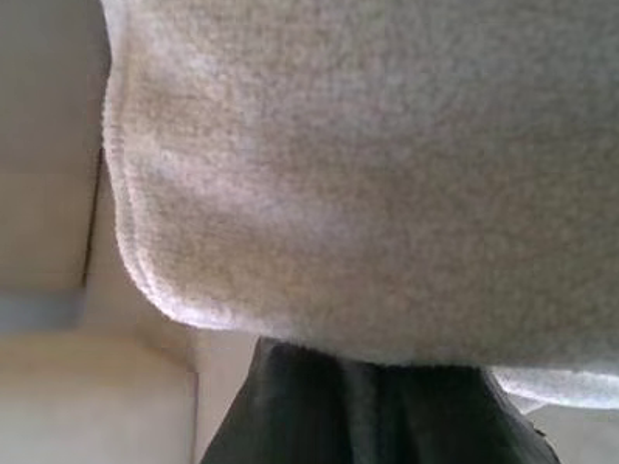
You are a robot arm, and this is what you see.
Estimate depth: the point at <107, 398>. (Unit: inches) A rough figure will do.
32 inches
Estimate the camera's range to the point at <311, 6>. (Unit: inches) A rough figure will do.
2 inches
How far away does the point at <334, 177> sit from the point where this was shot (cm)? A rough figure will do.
6 centimeters
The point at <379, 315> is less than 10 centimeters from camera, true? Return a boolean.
true
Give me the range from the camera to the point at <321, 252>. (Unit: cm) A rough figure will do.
6 centimeters
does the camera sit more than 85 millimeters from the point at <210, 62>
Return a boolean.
false
